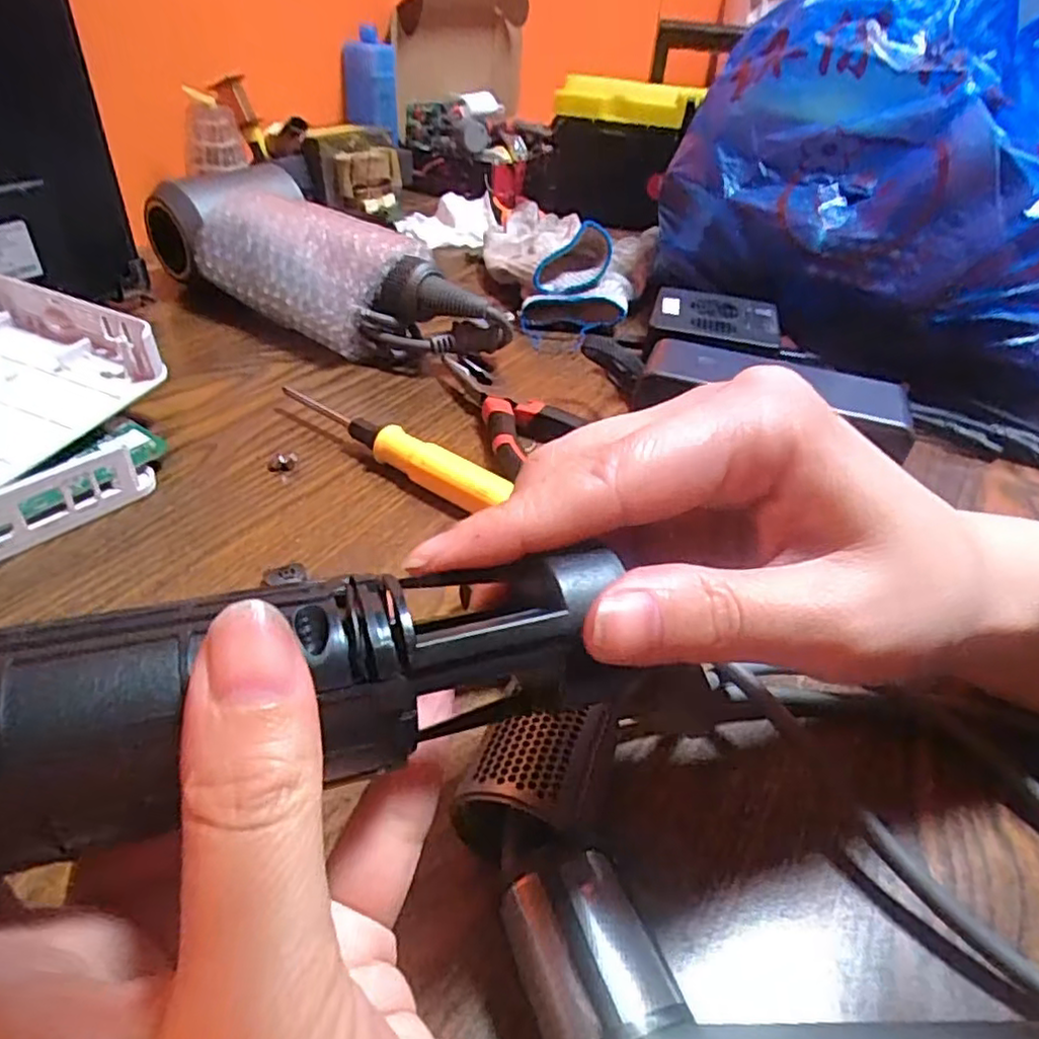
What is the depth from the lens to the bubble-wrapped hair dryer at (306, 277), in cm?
46.9
